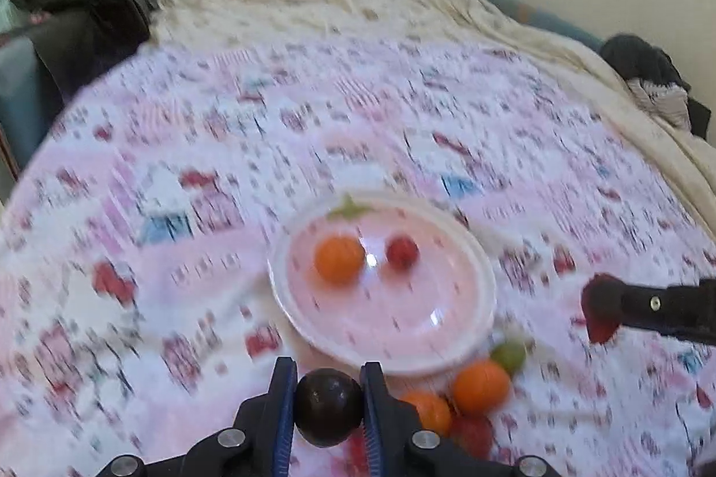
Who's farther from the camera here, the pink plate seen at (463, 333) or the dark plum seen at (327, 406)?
pink plate
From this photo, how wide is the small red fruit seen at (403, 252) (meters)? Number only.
0.031
